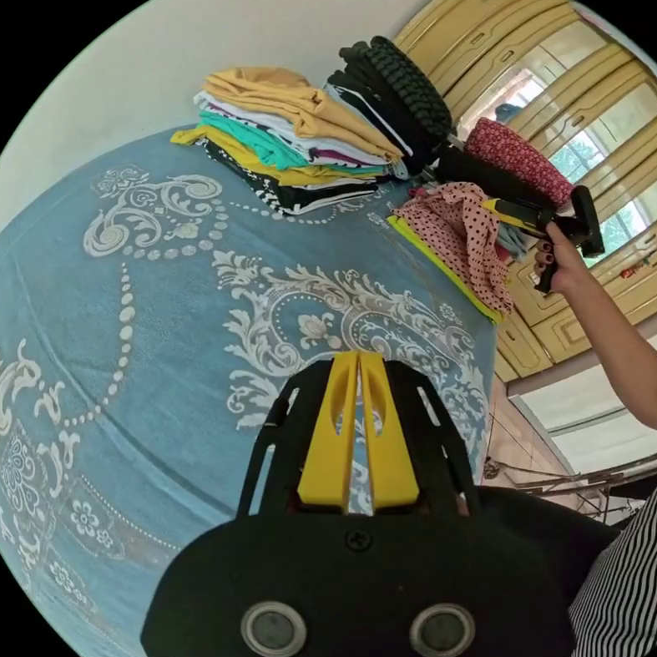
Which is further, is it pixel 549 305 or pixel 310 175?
pixel 549 305

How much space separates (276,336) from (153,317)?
0.160m

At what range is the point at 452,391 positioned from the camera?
0.362m

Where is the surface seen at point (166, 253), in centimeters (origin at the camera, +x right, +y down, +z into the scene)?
(-23.6, -11.5, 29.5)

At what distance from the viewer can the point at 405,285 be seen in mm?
457

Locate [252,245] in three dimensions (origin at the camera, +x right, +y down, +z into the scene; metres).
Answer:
(-0.121, -0.133, 0.358)

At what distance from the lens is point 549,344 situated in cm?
114.7

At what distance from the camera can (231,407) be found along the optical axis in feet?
0.774

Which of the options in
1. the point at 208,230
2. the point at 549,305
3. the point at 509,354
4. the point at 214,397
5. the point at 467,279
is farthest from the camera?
the point at 509,354

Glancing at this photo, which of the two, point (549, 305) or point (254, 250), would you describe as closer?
point (254, 250)

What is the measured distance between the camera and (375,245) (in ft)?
1.580

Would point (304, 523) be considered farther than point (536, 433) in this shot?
No

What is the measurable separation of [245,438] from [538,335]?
1.756 meters

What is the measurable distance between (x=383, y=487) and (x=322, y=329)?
27.7 centimetres

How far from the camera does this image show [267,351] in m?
0.284

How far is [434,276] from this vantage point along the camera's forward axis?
1.713ft

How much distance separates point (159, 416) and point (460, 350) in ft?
1.643

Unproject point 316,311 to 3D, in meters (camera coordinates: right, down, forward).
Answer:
(-0.017, -0.024, 0.341)

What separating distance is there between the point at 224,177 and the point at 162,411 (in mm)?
456

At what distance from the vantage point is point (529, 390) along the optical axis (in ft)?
4.306

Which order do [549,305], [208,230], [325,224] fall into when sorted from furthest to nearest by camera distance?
[549,305] > [325,224] > [208,230]

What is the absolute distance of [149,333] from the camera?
23.8 centimetres

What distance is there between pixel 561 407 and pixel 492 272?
67.95 inches
